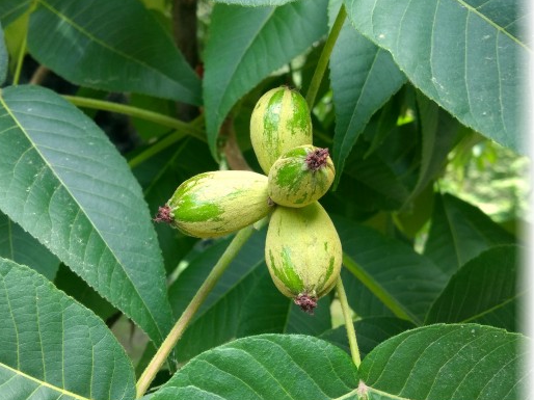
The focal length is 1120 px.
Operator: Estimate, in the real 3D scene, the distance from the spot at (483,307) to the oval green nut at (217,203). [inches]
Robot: ~4.4 inches.
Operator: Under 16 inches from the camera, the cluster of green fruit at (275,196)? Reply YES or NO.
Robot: YES.
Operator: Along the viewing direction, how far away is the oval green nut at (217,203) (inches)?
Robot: ~12.5 inches.
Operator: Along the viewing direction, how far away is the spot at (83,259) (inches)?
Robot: ~13.3 inches.
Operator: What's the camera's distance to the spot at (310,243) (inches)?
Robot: ~12.3 inches.
